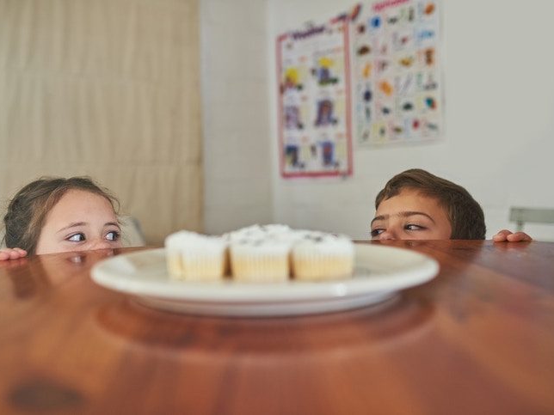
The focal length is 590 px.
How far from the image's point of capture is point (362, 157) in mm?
2667

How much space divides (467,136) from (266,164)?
1.16m

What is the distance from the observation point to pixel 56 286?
60 centimetres

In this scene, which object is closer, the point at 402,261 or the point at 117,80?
the point at 402,261

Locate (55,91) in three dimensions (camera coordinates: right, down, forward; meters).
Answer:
(-0.88, -0.46, 2.33)

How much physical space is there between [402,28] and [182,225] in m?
1.31

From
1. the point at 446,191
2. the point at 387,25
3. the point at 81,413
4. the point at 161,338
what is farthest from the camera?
the point at 387,25

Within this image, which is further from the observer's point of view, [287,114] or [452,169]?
[287,114]

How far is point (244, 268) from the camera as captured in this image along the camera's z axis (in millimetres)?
491

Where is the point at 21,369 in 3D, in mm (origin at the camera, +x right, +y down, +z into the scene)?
(-154, 98, 350)

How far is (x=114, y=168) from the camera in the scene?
2509 mm

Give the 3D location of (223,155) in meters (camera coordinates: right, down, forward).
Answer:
(-0.27, -0.26, 2.96)

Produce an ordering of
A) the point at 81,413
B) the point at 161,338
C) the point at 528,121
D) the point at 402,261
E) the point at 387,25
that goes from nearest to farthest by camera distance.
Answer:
the point at 81,413, the point at 161,338, the point at 402,261, the point at 528,121, the point at 387,25

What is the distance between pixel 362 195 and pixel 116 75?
1.21 m

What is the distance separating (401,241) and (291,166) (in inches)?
81.5

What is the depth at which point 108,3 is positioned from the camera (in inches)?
98.0

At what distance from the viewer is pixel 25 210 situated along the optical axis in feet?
4.67

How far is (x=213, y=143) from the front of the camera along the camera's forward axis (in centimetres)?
292

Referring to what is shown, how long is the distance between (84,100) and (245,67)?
35.8 inches

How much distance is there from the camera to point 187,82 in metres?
2.76

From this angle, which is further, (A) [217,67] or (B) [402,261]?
(A) [217,67]

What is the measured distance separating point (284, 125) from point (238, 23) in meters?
0.56

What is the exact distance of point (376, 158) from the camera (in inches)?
103
